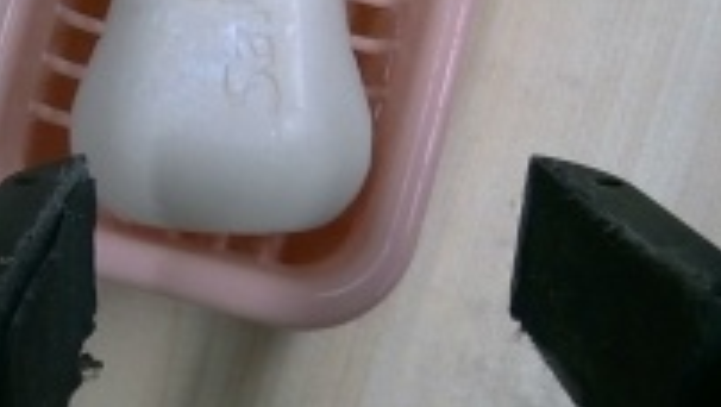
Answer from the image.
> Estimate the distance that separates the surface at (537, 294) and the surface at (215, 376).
8.4 centimeters.
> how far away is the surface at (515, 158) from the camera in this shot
17.5 centimeters.
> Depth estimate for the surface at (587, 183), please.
9.7 centimeters.
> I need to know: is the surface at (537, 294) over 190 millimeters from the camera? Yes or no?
No.
